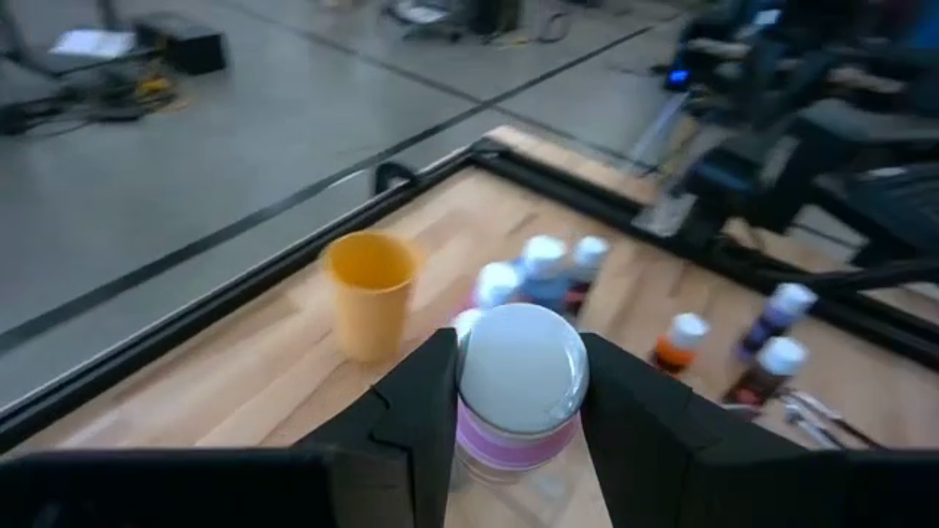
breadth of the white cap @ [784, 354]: 1.4 in
